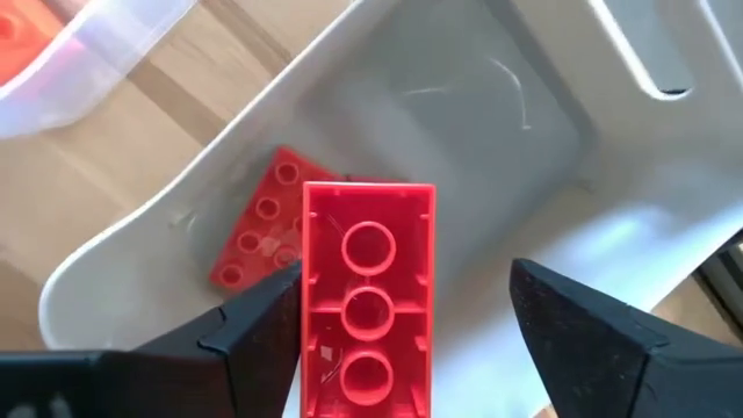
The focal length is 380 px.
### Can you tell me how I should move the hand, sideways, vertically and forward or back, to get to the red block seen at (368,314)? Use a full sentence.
The TCP reaches the red block seen at (368,314) after a tool-frame translation of 0.013 metres to the left, 0.001 metres down and 0.018 metres back.

